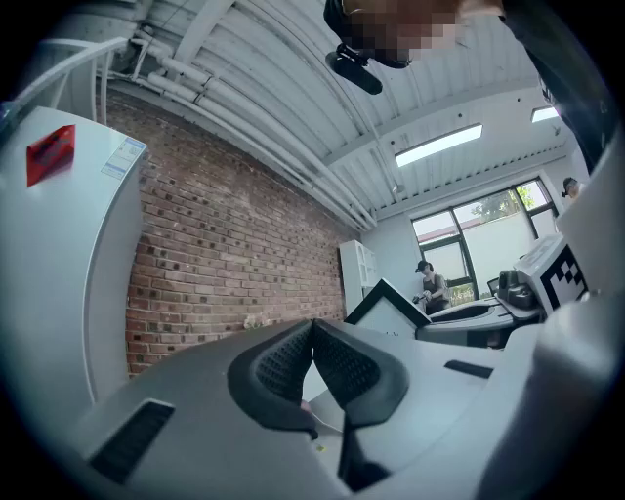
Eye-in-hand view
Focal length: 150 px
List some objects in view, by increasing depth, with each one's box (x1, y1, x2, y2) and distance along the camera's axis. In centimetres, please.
- white flower: [244, 313, 271, 330], 89.2 cm
- white cabinet: [340, 240, 378, 314], 198.7 cm

